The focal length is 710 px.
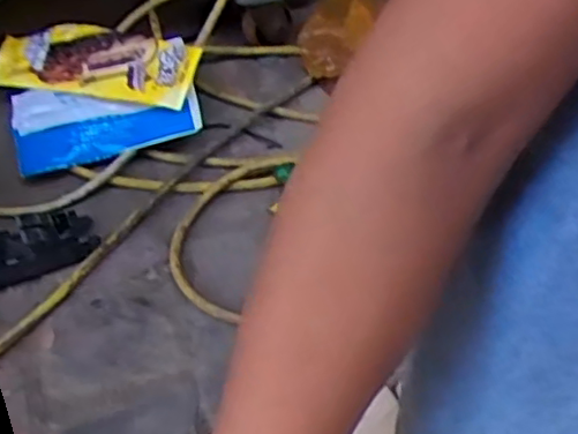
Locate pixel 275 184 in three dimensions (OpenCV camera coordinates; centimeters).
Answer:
(-1.3, -3.1, 66.4)

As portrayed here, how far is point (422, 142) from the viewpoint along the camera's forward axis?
0.238m

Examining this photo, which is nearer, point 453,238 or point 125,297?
point 453,238

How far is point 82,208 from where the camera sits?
25.53 inches

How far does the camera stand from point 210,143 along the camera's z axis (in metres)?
0.688

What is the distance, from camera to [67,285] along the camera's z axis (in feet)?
1.927

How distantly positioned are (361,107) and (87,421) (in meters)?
0.380

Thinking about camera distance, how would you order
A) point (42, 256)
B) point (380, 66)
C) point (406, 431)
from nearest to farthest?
point (380, 66), point (406, 431), point (42, 256)

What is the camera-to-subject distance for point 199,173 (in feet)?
2.202

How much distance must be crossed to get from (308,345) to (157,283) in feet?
1.196

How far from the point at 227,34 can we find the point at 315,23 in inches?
4.68

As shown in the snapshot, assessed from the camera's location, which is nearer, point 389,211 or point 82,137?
point 389,211

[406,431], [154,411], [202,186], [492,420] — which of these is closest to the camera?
[492,420]

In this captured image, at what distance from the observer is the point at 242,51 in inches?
30.95

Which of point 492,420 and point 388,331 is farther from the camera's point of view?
point 492,420

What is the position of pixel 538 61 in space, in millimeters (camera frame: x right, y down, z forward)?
(80, -50, 224)

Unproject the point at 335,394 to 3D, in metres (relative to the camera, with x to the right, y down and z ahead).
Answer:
(0.017, 0.066, 0.263)

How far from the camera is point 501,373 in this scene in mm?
299

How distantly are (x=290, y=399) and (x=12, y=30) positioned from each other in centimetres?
63.5

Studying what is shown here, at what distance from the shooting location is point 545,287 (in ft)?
0.898

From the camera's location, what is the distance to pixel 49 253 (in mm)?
592

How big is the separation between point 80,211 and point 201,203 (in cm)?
10.9

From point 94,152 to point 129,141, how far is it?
35 mm
